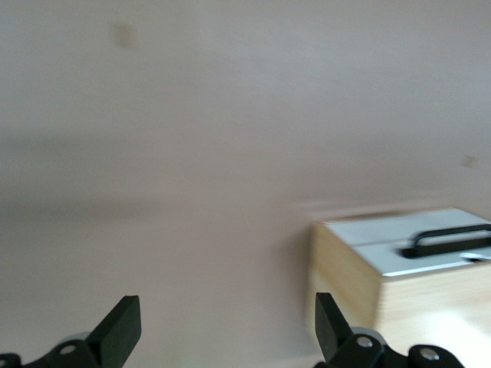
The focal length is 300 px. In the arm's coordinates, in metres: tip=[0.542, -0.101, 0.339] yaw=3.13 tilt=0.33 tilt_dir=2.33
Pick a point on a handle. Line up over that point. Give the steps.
Handle: at (416, 251)
Where the gripper would land: (192, 161)
Error right in the picture: about 0.313 m
Error up in the picture: about -0.122 m
Picture right, in the arm's axes = (cos(yaw), sin(yaw)) = (cos(3.13), sin(3.13)) = (-1.000, 0.012)
Picture up, in the arm's axes = (-sin(yaw), cos(yaw)) = (-0.012, -1.000)
Move = error right * picture right + error up * picture up = 0.313 * (-1.000, 0.012) + (-0.122) * (-0.012, -1.000) = (-0.312, 0.126) m
New position = tip + move = (0.542, -0.101) + (-0.312, 0.126) = (0.230, 0.025) m
Length of the move = sqrt((-0.312)^2 + 0.126^2) = 0.336 m
Lined up to begin with (within 0.02 m)? 0.336 >= 0.02, so no
